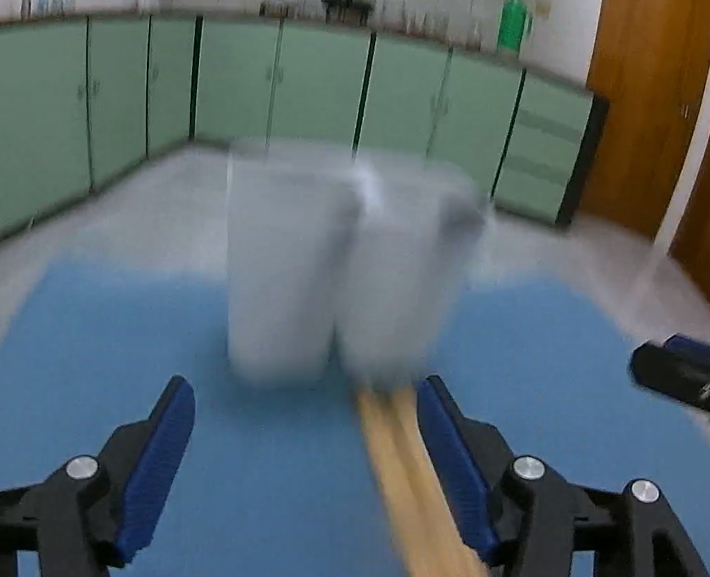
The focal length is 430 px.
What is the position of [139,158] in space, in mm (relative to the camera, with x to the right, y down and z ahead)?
(-1003, -617, 1765)

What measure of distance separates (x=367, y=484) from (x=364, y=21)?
7.625 ft

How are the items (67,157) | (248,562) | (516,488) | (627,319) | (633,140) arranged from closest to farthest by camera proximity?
(516,488) → (248,562) → (67,157) → (627,319) → (633,140)

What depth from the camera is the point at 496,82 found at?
1767 mm

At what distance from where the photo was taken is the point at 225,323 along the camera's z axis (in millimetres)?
299

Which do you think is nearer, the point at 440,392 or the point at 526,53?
the point at 440,392

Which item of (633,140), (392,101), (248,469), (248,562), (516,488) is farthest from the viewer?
(633,140)

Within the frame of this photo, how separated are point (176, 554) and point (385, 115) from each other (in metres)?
2.07

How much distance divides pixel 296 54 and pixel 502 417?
206.8 cm

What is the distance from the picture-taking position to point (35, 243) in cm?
115.3

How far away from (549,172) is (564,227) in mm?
314

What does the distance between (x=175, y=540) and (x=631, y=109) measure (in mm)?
2946

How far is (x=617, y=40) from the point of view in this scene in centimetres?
190.4

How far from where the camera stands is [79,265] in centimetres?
32.3

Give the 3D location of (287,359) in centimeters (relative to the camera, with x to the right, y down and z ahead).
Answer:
(-4.2, 4.4, 26.2)

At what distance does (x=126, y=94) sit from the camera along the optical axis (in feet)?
4.93

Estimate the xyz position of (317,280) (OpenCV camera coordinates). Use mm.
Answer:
(-20, -4, 222)

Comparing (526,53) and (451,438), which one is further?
(526,53)

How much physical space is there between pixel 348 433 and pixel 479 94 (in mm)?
1956

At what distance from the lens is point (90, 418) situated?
0.670ft

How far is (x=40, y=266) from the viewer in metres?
1.07

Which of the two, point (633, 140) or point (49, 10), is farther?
point (633, 140)

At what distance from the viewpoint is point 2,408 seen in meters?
0.19
